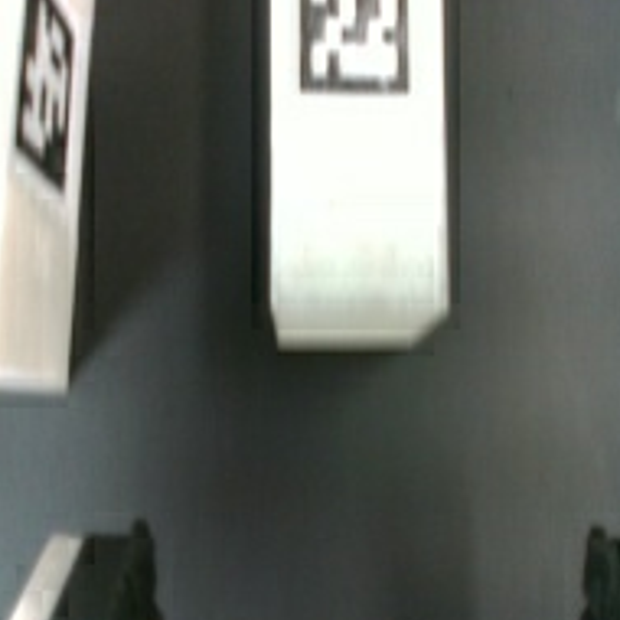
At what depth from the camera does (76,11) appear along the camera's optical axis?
0.112 metres

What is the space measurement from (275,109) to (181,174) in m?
0.040

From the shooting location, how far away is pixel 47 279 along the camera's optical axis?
4.20 inches

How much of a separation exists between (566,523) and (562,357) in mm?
21

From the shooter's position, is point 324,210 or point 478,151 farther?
point 478,151

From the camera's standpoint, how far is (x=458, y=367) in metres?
0.117

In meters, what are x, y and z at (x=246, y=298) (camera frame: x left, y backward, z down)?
(0.014, -0.117, -0.001)

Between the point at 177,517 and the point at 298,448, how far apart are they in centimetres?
2.7

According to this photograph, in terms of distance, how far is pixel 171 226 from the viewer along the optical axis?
117 millimetres

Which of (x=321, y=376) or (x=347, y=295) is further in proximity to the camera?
(x=321, y=376)

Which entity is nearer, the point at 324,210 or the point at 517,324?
the point at 324,210

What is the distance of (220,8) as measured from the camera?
0.399 feet

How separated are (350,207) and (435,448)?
46 millimetres

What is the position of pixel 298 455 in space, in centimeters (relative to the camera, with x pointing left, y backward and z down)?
(0.2, -11.4, 1.8)

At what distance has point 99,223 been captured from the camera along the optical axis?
117mm

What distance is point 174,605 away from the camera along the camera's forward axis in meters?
0.111

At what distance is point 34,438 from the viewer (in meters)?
0.113

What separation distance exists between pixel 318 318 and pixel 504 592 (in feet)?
0.194

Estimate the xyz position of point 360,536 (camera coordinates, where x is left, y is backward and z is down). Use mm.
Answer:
(-11, -113, 28)

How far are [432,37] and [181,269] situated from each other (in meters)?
0.062

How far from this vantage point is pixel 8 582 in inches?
4.35
